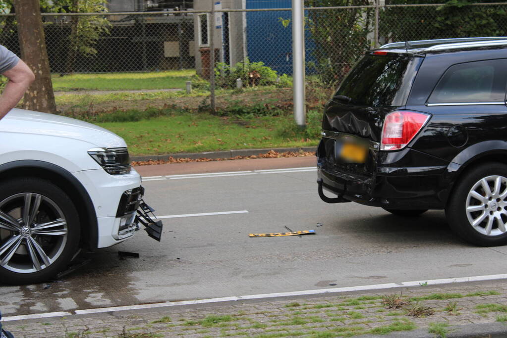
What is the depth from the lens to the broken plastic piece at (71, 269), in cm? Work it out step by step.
Opposite edges: (55, 279), (90, 259)
Physical span across the view ≈ 34.5 cm
Apparent span = sqrt((90 - 55)^2 + (279 - 259)^2) = 40 px
Focal length ≈ 650 px
Depth = focal length * physical span / apparent span = 650 * 34.5 / 40 = 560.6 cm
